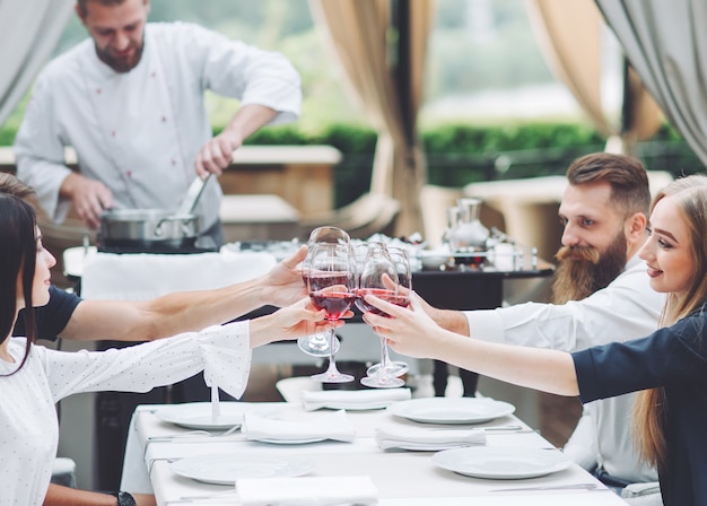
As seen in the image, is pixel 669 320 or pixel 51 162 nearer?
pixel 669 320

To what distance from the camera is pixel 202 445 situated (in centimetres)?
221

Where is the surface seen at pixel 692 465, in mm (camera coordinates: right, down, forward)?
(563, 353, 2059)

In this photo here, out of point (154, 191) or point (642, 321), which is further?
point (154, 191)

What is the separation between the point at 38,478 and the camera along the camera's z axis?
2.09 meters

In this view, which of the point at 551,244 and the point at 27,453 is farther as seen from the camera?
the point at 551,244

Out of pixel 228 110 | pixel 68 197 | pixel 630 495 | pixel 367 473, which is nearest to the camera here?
pixel 367 473

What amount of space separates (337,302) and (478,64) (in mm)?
9258

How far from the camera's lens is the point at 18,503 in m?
2.05

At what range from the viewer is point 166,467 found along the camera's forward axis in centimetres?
205

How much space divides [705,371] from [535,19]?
6192 mm

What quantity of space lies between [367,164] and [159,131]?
16.7 ft

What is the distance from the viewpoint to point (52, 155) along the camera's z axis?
13.6 feet

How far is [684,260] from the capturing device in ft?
7.04

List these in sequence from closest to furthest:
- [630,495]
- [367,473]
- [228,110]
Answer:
[367,473] → [630,495] → [228,110]

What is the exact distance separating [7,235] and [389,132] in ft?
17.7

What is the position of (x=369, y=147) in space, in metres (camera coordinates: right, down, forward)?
(0.14, -0.88, 10.38)

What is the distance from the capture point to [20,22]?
3275 mm

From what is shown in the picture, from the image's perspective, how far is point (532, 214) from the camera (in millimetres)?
6785

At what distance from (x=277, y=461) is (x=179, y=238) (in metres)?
1.55

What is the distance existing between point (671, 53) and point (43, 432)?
2210mm

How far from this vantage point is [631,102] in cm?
783

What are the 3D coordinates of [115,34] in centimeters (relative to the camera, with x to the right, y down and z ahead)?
(-76, -70, 396)
